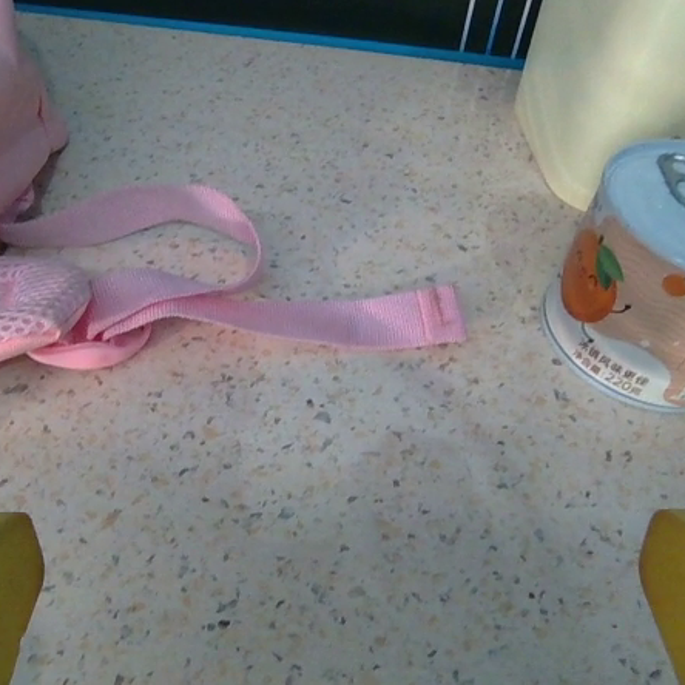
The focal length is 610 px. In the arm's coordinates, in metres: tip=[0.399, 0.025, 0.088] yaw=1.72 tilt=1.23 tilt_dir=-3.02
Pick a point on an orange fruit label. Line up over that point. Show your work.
Orange fruit label: pixel (684, 290)
Where the gripper would land: (310, 678)
Gap right in the picture ≈ 0.108 m
Gap up in the picture ≈ 0.092 m
Picture right, in the arm's axes = (cos(yaw), sin(yaw)) = (cos(1.72), sin(1.72)) = (-0.149, 0.989)
Picture up, in the arm's axes = (-sin(yaw), cos(yaw)) = (-0.989, -0.149)
Move = gap right * picture right + gap up * picture up = 0.108 * (-0.149, 0.989) + 0.092 * (-0.989, -0.149) = (-0.107, 0.093) m
Target = tip + move = (0.399, 0.025) + (-0.107, 0.093) = (0.292, 0.118) m
Length of the move = sqrt((-0.107)^2 + 0.093^2) = 0.142 m
Already lined up (within 0.02 m)? 0.142 >= 0.02, so no
